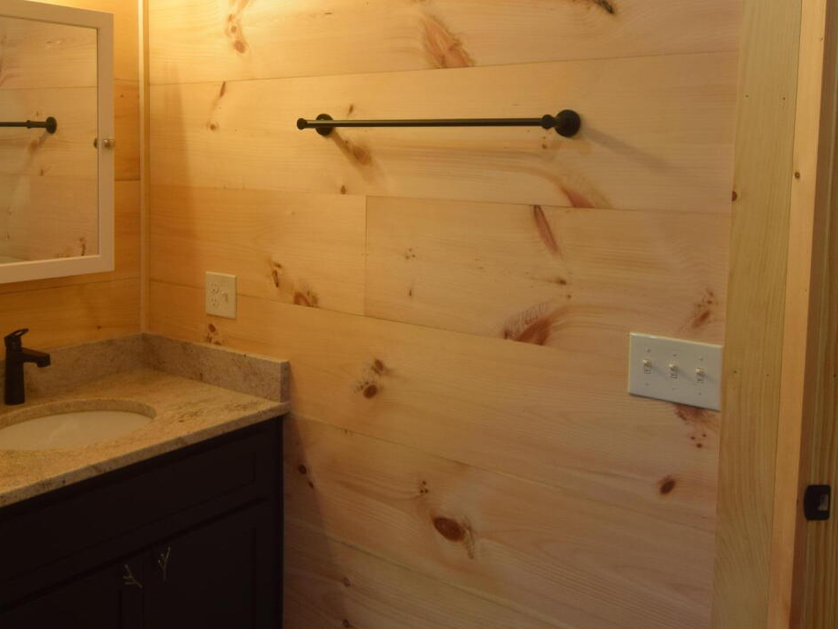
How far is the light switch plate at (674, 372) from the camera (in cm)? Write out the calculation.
Edges: (627, 365), (721, 379)
Physical size ≈ 16.9 cm
Apparent size = sqrt((721 - 627)^2 + (379 - 365)^2) = 95 px
Focal length ≈ 880 px
Distance from the camera = focal length * physical size / apparent size = 880 * 16.9 / 95 = 156.5 cm
